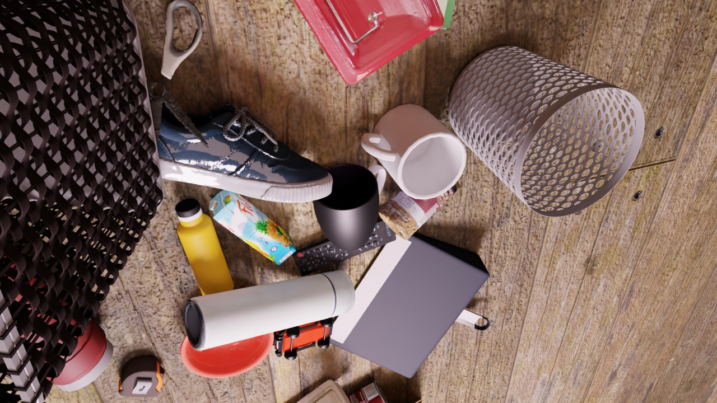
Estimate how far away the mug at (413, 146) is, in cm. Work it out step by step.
Edge pixels: (381, 116), (452, 187)
True size: about 12.5 cm
Size in pixels = sqrt((452 - 381)^2 + (187 - 116)^2) = 100 px
Focal length: about 510 px
Depth = focal length * true size / size in pixels = 510 * 12.5 / 100 = 63.8 cm
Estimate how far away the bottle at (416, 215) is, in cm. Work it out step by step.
Edge pixels: (401, 237), (456, 184)
True size: about 10.5 cm
Size in pixels = sqrt((456 - 401)^2 + (237 - 184)^2) = 76 px
Depth = focal length * true size / size in pixels = 510 * 10.5 / 76 = 70.5 cm
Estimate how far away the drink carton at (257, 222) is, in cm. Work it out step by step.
Edge pixels: (214, 196), (289, 256)
True size: about 12.3 cm
Size in pixels = sqrt((289 - 214)^2 + (256 - 196)^2) = 96 px
Depth = focal length * true size / size in pixels = 510 * 12.3 / 96 = 65.3 cm
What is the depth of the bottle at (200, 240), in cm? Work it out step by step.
Edge pixels: (185, 199), (217, 292)
True size: about 12.6 cm
Size in pixels = sqrt((217 - 185)^2 + (292 - 199)^2) = 98 px
Depth = focal length * true size / size in pixels = 510 * 12.6 / 98 = 65.6 cm
